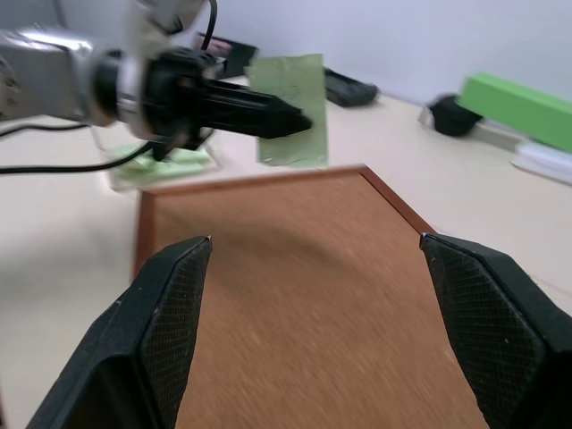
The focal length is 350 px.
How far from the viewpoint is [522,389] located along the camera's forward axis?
0.06m

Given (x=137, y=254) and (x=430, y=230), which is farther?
(x=430, y=230)

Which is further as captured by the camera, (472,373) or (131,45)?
(131,45)

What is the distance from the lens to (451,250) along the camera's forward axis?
0.281 feet

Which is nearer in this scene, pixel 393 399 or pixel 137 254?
pixel 393 399

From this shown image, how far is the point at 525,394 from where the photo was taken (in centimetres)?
6.0

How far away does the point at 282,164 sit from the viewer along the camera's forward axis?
0.26m

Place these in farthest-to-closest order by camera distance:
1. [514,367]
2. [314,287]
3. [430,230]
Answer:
[430,230] > [314,287] > [514,367]

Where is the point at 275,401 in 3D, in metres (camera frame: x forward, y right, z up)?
(0.207, -0.003, -0.111)

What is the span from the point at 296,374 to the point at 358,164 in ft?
1.14

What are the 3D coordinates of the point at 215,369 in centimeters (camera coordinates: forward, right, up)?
(22.2, -4.1, -9.9)

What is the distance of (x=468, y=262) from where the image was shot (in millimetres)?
78

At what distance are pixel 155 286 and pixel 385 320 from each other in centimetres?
22.5

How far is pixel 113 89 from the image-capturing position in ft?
0.78

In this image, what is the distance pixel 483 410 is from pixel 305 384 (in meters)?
0.16

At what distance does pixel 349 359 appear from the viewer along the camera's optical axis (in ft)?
0.76

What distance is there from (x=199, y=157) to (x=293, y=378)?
0.35m

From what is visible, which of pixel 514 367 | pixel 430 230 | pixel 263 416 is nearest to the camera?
pixel 514 367

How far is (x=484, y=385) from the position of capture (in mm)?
72

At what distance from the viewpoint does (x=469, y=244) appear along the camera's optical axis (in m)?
0.08

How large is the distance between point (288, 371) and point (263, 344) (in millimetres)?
25

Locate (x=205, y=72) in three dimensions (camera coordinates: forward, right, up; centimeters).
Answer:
(22.9, -4.9, 9.2)

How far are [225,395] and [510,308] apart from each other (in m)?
0.19
